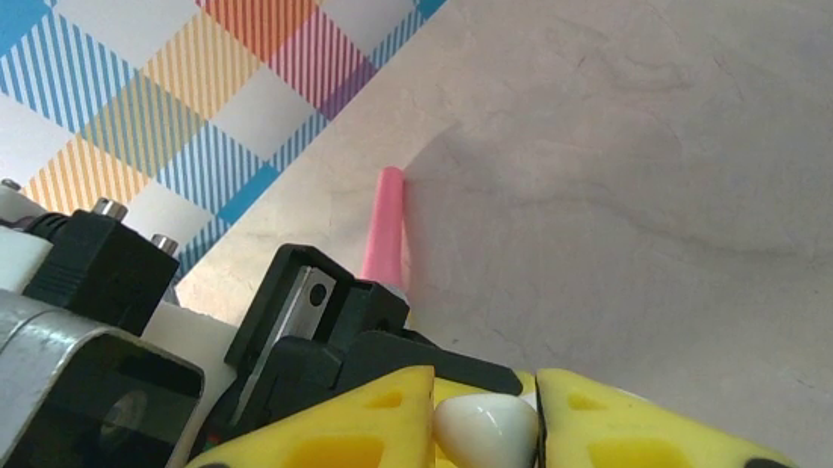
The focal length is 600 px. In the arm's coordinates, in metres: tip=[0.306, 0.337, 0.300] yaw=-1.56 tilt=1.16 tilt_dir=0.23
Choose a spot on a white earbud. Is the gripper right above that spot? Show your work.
White earbud: at (486, 432)
Spot straight below the gripper: (486, 400)
Error right in the picture ≈ 0.004 m
Error up in the picture ≈ -0.006 m
Picture right, in the arm's axes = (cos(yaw), sin(yaw)) = (cos(-1.56), sin(-1.56)) = (0.011, -1.000)
Picture up, in the arm's axes = (-sin(yaw), cos(yaw)) = (1.000, 0.011)
Move = error right * picture right + error up * picture up = 0.004 * (0.011, -1.000) + (-0.006) * (1.000, 0.011) = (-0.006, -0.004) m
Target = tip + move = (0.306, 0.337) + (-0.006, -0.004) = (0.300, 0.333) m
Distance to move = sqrt((-0.006)^2 + (-0.004)^2) = 0.007 m
Lined up (within 0.02 m)? 0.007 < 0.02, so yes
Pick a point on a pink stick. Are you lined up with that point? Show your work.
Pink stick: at (384, 243)
Spot straight below the gripper: (486, 400)
Error right in the picture ≈ -0.215 m
Error up in the picture ≈ 0.223 m
Picture right, in the arm's axes = (cos(yaw), sin(yaw)) = (cos(-1.56), sin(-1.56)) = (0.011, -1.000)
Picture up, in the arm's axes = (-sin(yaw), cos(yaw)) = (1.000, 0.011)
Move = error right * picture right + error up * picture up = -0.215 * (0.011, -1.000) + 0.223 * (1.000, 0.011) = (0.221, 0.217) m
Target = tip + move = (0.306, 0.337) + (0.221, 0.217) = (0.527, 0.554) m
Distance to move = sqrt(0.221^2 + 0.217^2) = 0.310 m
Lined up (within 0.02 m)? 0.310 >= 0.02, so no
